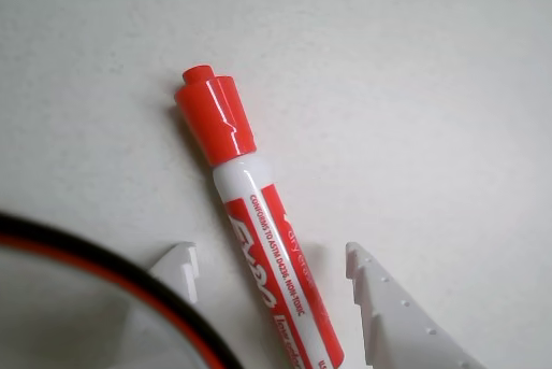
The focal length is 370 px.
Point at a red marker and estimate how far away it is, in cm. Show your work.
Position in the image: (263, 244)
Endpoints: (244, 255), (294, 233)
Span in pixels = √((294 − 244)² + (255 − 233)²) = 55 px
Physical span ≈ 1.9 cm
Distance from the camera = focal length × physical span ÷ span in pixels = 370 × 1.9 ÷ 55 = 12.8 cm
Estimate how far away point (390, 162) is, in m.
0.156
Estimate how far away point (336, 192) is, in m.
0.150
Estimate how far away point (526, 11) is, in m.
0.172
